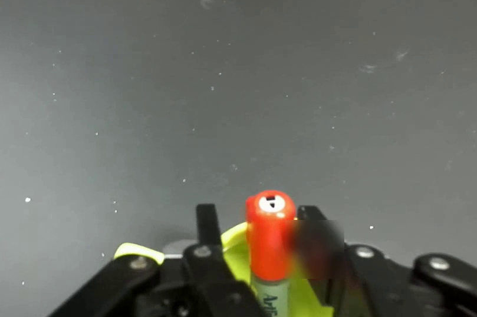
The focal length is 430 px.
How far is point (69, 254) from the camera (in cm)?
26.8
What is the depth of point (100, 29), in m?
0.310
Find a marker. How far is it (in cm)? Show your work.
Location: (269, 206)
Opposite edges: (250, 257), (290, 257)
Apparent size = 290 - 250 = 40 px
Physical size ≈ 1.6 cm
Distance from the camera = focal length * physical size / apparent size = 430 * 1.6 / 40 = 17.2 cm
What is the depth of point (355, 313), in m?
0.105
